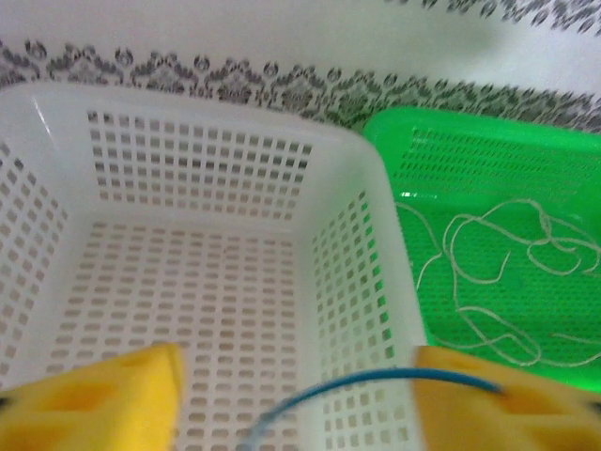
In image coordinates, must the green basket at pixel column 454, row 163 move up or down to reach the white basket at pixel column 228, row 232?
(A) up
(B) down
(B) down
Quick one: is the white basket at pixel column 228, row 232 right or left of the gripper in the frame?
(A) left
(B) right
(A) left
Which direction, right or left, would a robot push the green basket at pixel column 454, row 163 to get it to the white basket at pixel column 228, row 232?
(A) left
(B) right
(A) left
